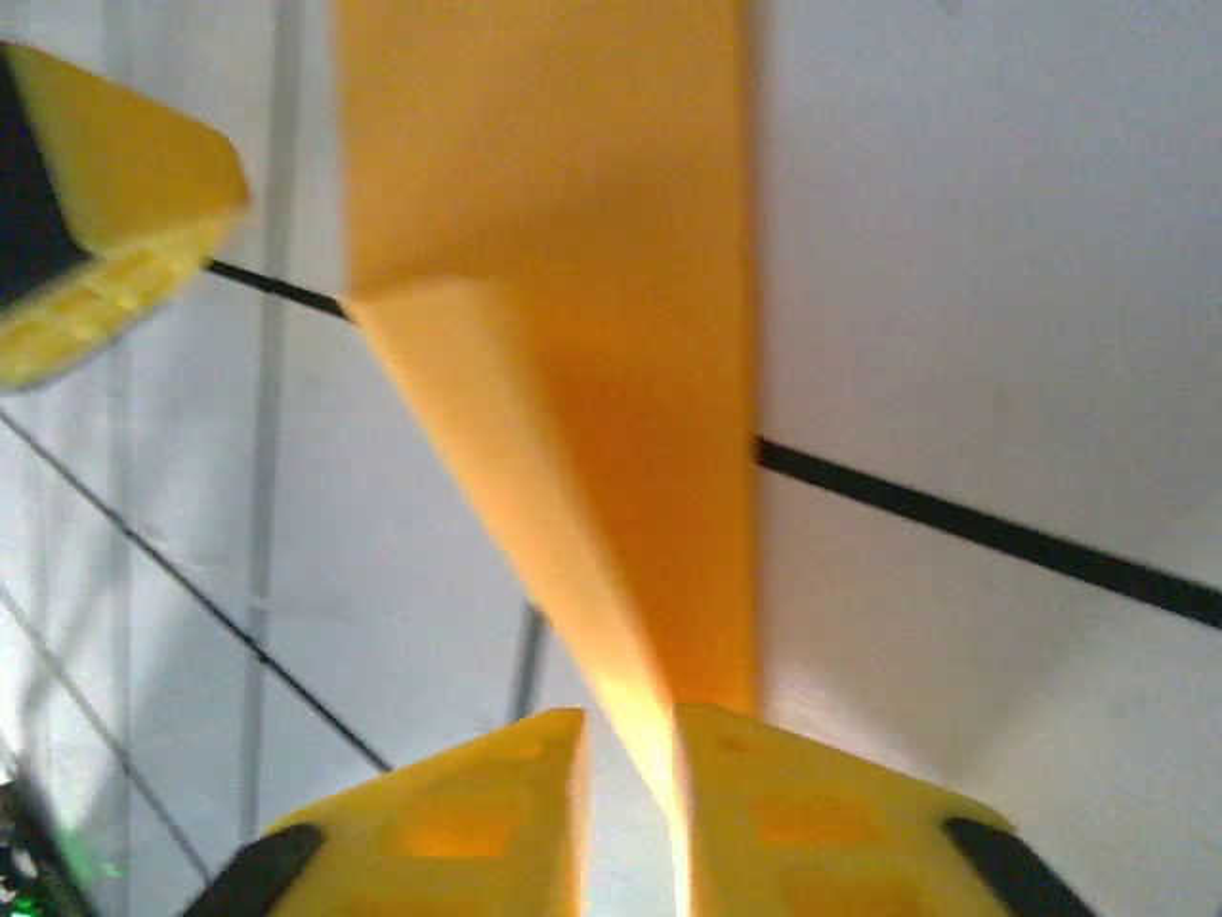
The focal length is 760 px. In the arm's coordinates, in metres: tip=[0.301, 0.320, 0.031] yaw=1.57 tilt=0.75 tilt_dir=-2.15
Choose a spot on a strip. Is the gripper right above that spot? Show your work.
Strip: pixel (1165, 591)
Where the gripper would land: (722, 689)
Offset right in the picture ≈ 0.052 m
Offset up in the picture ≈ 0.021 m
Picture right, in the arm's axes = (cos(yaw), sin(yaw)) = (cos(1.57), sin(1.57)) = (0.001, 1.000)
Picture up, in the arm's axes = (-sin(yaw), cos(yaw)) = (-1.000, 0.001)
Move = offset right × picture right + offset up × picture up = 0.052 × (0.001, 1.000) + 0.021 × (-1.000, 0.001) = (-0.021, 0.052) m
Target = tip + move = (0.301, 0.320) + (-0.021, 0.052) = (0.280, 0.372) m
Length of the move = √((-0.021)² + 0.052²) = 0.056 m
Lined up (within 0.02 m)? 0.056 ≥ 0.02, so no
